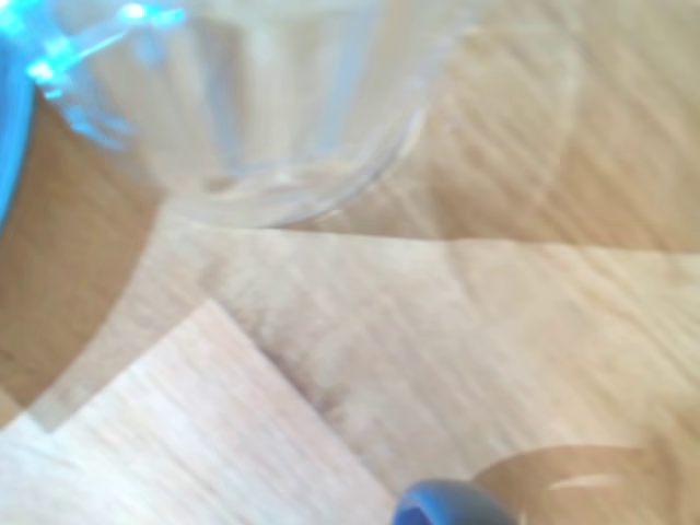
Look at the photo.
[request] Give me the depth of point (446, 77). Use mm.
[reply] ~179 mm.
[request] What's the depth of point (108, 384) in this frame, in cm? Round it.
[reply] ~17 cm.
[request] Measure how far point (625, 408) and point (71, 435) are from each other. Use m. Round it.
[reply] ~0.15 m.
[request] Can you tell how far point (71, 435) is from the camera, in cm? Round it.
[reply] ~17 cm.
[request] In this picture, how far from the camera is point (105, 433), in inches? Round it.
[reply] ~7 in.
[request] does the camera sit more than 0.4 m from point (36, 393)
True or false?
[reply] False.
